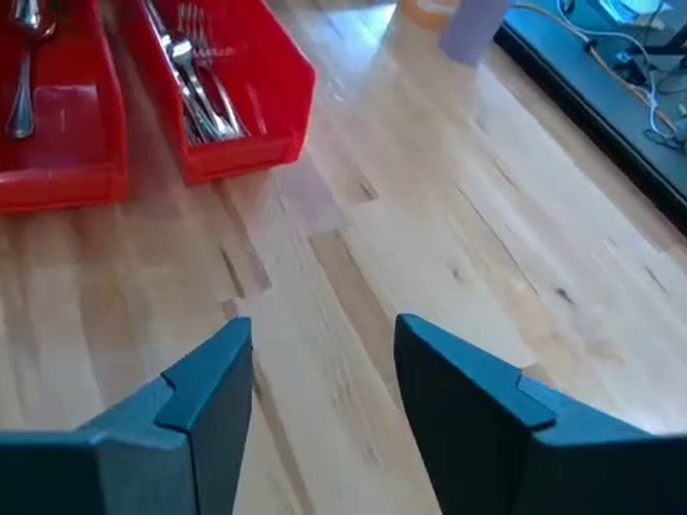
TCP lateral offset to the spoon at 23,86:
22.6cm left
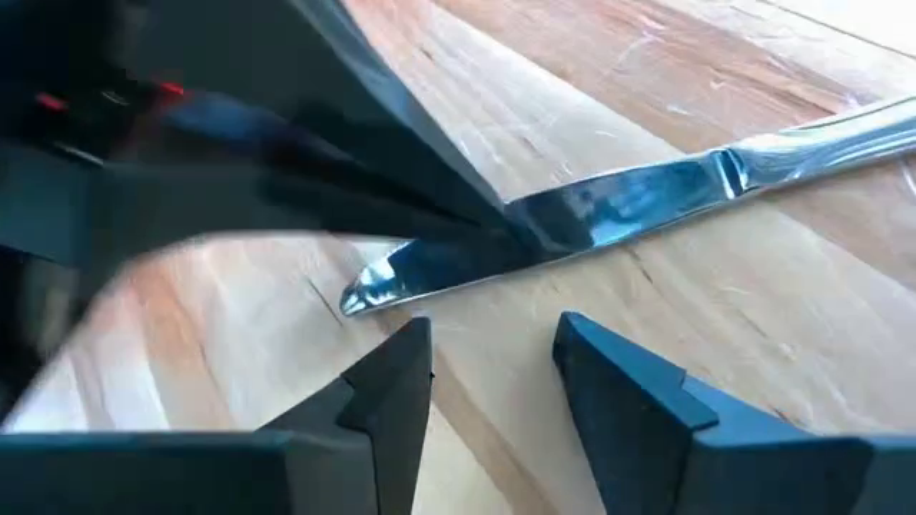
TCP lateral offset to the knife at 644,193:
3.2cm right
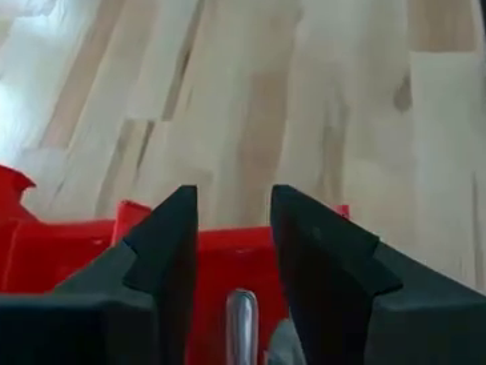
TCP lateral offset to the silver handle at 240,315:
1.6cm right
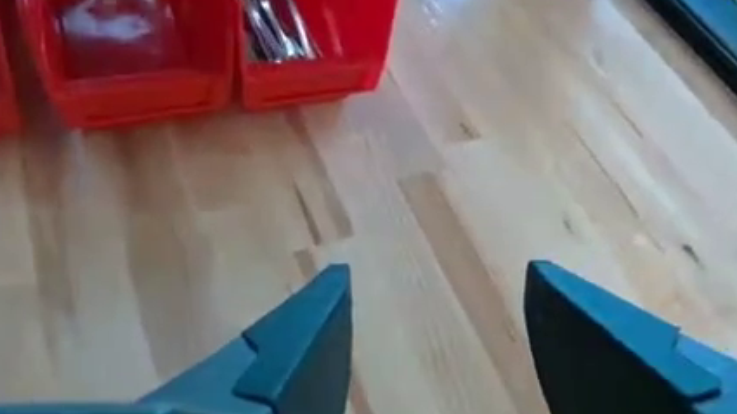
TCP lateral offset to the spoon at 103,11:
22.3cm left
